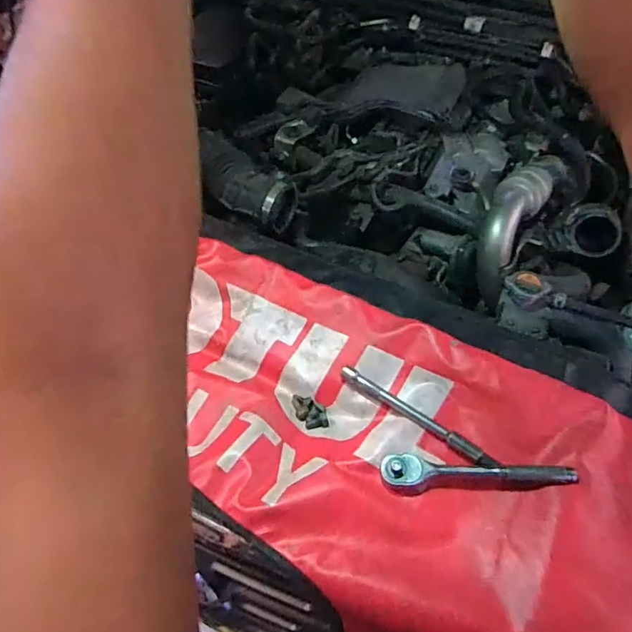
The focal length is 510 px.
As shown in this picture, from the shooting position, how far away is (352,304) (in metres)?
0.631

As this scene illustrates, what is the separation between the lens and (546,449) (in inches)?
21.26

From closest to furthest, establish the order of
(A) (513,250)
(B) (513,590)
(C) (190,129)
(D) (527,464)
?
(C) (190,129)
(B) (513,590)
(D) (527,464)
(A) (513,250)

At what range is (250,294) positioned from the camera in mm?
661

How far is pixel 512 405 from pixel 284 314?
29.2 centimetres

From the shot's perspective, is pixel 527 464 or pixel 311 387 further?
pixel 311 387

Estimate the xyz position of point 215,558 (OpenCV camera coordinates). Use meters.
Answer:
(-0.111, 0.266, 0.574)

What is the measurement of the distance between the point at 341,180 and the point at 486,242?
26.8 cm

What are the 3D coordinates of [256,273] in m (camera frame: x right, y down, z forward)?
(-0.078, -0.057, 0.668)

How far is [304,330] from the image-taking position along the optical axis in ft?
2.099

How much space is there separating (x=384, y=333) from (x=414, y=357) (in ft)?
0.153

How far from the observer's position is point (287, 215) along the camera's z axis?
831 millimetres

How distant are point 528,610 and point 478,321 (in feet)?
1.060

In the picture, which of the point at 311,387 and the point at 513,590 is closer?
the point at 513,590

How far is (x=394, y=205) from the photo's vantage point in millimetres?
827

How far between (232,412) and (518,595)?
1.129 ft

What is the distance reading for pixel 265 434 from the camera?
1.874ft

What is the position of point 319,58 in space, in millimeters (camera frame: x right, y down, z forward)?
(8, -561, 1077)

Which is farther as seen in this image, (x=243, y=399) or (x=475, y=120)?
(x=475, y=120)

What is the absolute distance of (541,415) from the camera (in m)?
0.554

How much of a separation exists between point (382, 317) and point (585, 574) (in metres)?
0.330

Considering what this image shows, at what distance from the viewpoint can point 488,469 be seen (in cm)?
52.8

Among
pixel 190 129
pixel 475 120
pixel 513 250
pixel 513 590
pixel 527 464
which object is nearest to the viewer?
pixel 190 129
